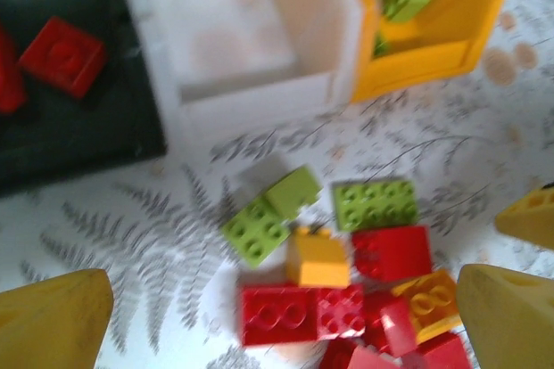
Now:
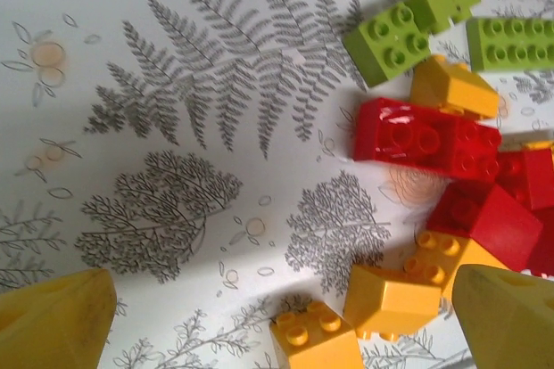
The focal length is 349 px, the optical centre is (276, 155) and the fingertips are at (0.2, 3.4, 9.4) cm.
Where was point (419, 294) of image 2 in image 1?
out of view
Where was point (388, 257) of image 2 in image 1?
out of view
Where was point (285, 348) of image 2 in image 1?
out of view
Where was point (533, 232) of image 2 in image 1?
out of view
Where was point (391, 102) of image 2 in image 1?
[254, 292]
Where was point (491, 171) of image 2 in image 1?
[356, 327]
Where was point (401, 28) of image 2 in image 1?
[258, 222]
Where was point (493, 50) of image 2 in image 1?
[351, 214]
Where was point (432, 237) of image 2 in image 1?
out of view
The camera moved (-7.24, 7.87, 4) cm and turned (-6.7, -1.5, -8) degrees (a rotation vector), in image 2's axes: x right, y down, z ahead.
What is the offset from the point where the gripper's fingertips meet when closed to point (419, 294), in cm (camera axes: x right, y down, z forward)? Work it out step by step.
Same point in image 1: out of view, so can't triangulate
Depth ≈ 15.9 cm
Right of the camera = (x - centre x) * depth / focal length = (419 - 276) * 15.9 / 349 = 6.5 cm
Down from the camera = (y - centre y) * depth / focal length = (294 - 155) * 15.9 / 349 = 6.3 cm
From the fingertips = (right, down, depth) - fingertips = (6.5, 6.3, 15.9) - (0.2, 3.4, 9.4) = (6.3, 2.9, 6.5) cm
Is that point where the fingertips would close? no
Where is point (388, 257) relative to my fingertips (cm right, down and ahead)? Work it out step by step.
Same point in image 1: out of view, so can't triangulate
Depth ≈ 19.0 cm
Right of the camera = (x - centre x) * depth / focal length = (388 - 276) * 19.0 / 349 = 6.1 cm
Down from the camera = (y - centre y) * depth / focal length = (257 - 155) * 19.0 / 349 = 5.6 cm
From the fingertips = (right, down, depth) - fingertips = (6.1, 5.6, 19.0) - (0.2, 3.4, 9.4) = (5.9, 2.2, 9.6) cm
Is that point where the fingertips would close? no
